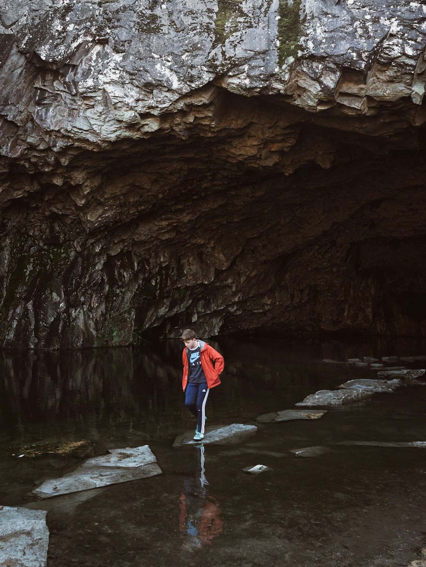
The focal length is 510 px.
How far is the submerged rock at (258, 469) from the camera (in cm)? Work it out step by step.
Edges: (244, 471), (268, 466)
Real size ≈ 25.7 cm
Size in pixels = √((268 − 244)² + (471 − 466)²) = 25 px
Distance from the camera = focal length × real size ÷ size in pixels = 510 × 25.7 ÷ 25 = 524.3 cm
